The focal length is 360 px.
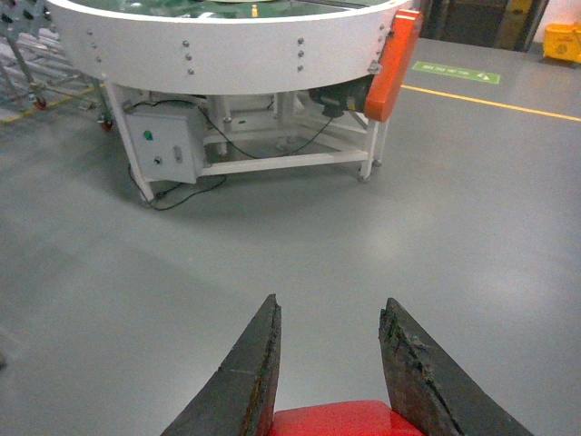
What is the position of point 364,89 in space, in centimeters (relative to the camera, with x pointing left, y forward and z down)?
(-28.4, 151.0, -56.8)

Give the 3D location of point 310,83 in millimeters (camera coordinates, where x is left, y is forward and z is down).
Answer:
(-50, 1322, -520)

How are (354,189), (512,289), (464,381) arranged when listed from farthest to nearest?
(354,189) → (512,289) → (464,381)

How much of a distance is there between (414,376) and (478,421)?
0.01 meters

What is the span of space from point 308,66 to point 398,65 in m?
0.40

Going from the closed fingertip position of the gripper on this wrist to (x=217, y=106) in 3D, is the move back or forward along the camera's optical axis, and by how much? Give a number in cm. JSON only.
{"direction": "forward", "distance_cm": 182.3}

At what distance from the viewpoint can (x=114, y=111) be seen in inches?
56.31

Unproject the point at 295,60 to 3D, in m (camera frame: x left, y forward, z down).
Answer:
(0.003, 1.255, -0.573)

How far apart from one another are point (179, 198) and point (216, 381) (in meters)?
1.82

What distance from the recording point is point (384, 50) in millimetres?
1453

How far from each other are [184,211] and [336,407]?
1.72 meters

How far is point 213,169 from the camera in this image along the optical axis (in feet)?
5.57

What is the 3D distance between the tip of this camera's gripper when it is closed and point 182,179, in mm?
1607

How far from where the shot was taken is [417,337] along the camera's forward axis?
80 mm

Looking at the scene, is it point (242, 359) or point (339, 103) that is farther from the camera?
point (339, 103)

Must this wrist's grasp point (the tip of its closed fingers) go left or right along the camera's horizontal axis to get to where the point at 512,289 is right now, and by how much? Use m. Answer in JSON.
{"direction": "right", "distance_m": 0.834}

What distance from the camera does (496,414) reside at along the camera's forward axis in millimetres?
64

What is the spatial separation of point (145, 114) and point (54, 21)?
18.35 inches

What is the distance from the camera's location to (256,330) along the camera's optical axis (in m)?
0.08

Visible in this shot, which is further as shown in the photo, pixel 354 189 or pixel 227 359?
pixel 354 189

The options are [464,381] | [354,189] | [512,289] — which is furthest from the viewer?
[354,189]

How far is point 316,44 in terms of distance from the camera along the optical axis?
124.8cm

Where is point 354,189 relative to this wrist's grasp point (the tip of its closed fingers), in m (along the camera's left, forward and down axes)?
(-0.291, 1.775, -0.209)

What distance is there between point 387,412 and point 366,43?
149.1 centimetres

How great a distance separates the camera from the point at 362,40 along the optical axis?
1345mm

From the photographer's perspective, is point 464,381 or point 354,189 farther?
point 354,189

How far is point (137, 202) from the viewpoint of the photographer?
1775 mm
